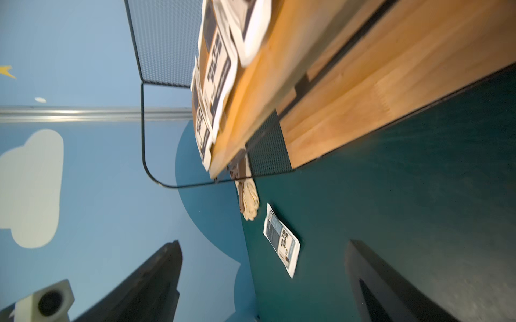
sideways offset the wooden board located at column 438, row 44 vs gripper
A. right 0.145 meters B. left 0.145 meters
A
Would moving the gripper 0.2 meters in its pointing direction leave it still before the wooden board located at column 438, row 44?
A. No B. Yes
A
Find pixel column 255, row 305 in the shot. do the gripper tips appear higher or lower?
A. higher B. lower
A
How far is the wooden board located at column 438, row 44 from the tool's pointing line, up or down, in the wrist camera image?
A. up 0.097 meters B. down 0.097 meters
A
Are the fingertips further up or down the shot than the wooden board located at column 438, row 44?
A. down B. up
A
